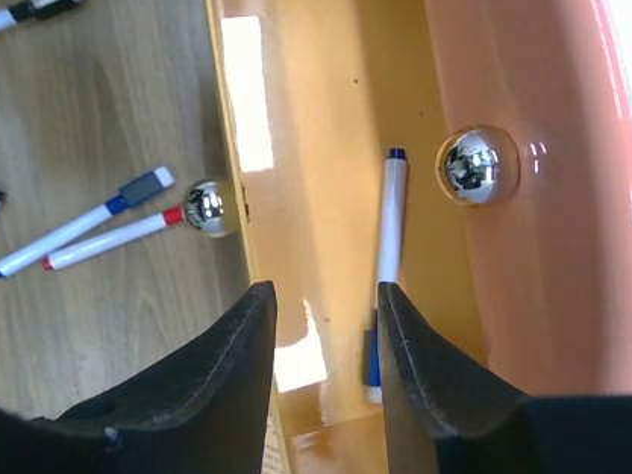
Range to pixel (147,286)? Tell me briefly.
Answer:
Pixel (147,286) has a depth from the camera of 357 millimeters.
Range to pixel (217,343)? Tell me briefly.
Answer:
Pixel (217,343) has a depth from the camera of 105 millimeters.
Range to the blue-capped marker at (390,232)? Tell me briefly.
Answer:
The blue-capped marker at (390,232) has a depth from the camera of 262 millimeters.
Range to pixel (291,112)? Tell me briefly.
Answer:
Pixel (291,112) has a depth from the camera of 261 millimeters.
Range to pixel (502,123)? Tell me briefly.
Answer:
Pixel (502,123) has a depth from the camera of 159 millimeters.
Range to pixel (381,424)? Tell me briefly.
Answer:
Pixel (381,424) has a depth from the camera of 257 millimeters.
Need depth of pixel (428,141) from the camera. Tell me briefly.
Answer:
From the lens, pixel (428,141) is about 272 millimeters away.
